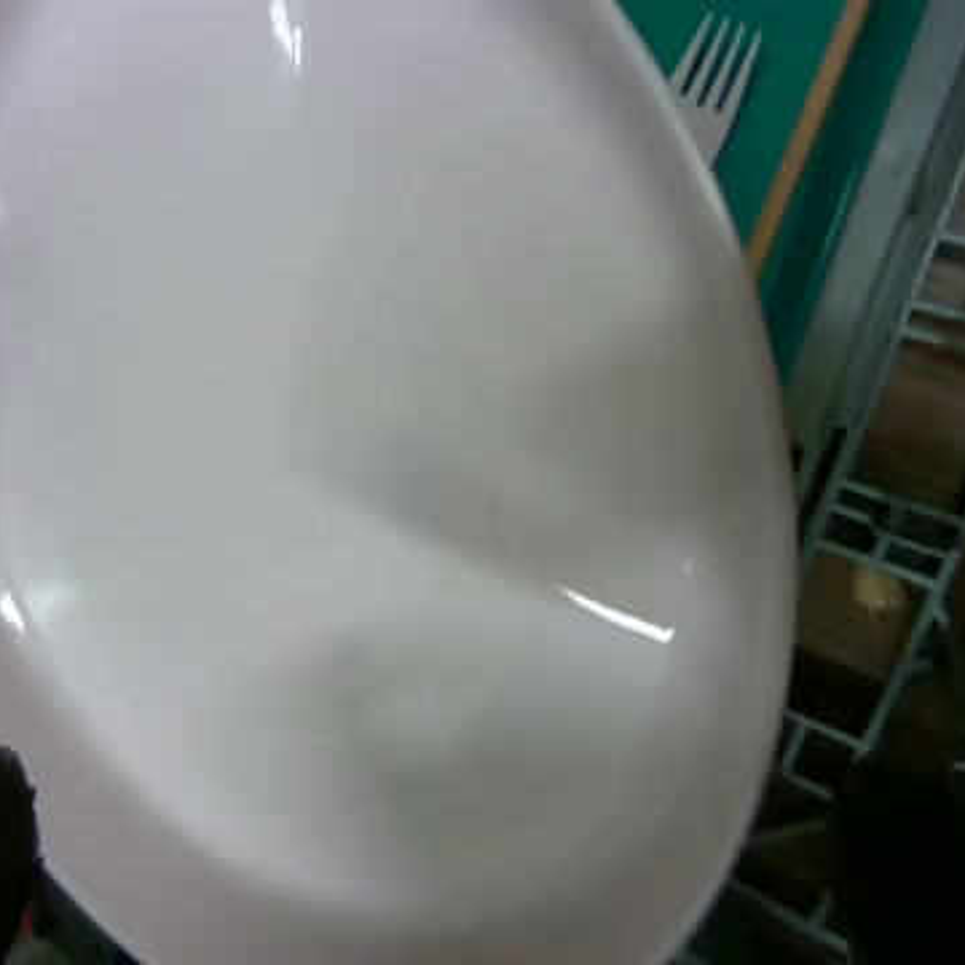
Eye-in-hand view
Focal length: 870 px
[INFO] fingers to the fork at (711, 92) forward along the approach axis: 21.5cm.
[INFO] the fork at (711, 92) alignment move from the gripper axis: Right: 8.3cm / up: 6.9cm.
